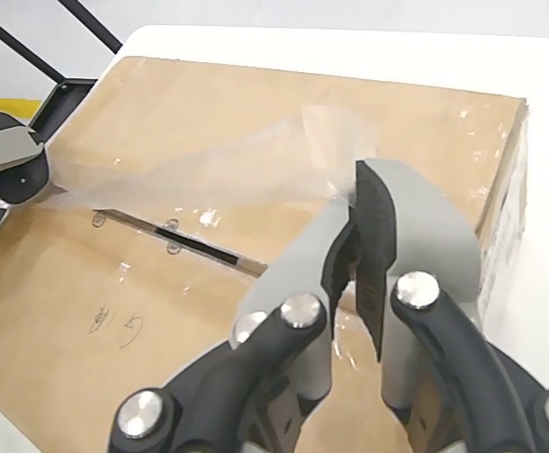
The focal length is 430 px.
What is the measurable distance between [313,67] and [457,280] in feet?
1.46

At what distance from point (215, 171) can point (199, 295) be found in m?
0.07

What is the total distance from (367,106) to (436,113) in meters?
0.04

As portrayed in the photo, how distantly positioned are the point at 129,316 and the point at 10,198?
11.7 centimetres

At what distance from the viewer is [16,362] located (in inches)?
11.31

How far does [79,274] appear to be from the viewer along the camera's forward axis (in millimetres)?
291

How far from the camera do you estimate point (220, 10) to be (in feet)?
5.17

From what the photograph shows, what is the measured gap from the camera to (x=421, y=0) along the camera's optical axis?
117.3 cm

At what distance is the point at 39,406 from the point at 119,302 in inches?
2.48

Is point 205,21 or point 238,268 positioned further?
point 205,21

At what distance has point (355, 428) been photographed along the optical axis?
0.18 metres

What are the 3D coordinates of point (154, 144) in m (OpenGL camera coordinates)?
(-0.077, 0.050, -0.297)

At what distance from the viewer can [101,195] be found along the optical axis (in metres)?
0.30

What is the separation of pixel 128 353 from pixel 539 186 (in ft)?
1.00

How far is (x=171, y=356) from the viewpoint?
0.23 m

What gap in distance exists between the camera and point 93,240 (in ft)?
0.97

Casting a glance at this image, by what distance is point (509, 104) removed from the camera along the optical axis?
0.19m

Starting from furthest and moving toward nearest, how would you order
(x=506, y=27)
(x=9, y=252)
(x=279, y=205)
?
(x=506, y=27)
(x=9, y=252)
(x=279, y=205)

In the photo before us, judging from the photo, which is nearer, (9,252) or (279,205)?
(279,205)

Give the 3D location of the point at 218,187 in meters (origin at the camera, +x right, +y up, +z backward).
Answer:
(-0.032, 0.019, -0.250)

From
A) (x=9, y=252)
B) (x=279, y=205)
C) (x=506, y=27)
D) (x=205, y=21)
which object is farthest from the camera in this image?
(x=205, y=21)

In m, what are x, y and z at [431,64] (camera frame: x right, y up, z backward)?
(0.154, 0.160, -0.415)
